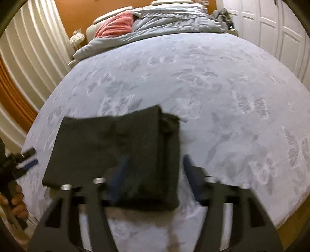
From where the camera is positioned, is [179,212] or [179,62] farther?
[179,62]

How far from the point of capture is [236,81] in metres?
0.278

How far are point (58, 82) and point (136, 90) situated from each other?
5.708ft

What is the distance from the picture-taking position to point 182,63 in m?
0.387

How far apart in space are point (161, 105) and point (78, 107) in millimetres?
296

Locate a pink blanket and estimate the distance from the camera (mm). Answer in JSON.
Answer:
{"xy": [116, 27], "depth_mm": 824}

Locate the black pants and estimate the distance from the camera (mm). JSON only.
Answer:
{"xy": [116, 151], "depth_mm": 207}

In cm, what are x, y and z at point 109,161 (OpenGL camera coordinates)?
(-8.1, -6.4, -19.9)

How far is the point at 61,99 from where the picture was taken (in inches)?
18.14

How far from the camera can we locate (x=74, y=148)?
0.238 metres

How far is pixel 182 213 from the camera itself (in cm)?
13.4

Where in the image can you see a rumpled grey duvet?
(174, 21)

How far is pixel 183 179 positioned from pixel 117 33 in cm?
121.9

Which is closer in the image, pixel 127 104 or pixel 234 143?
pixel 234 143

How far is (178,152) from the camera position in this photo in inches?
7.39

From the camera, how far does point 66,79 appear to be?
0.703 metres

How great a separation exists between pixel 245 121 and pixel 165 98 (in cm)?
19.4

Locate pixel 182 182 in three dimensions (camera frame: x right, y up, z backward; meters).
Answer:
(0.043, -0.085, -0.164)

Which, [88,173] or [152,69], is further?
[152,69]

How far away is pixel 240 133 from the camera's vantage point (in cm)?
18.7
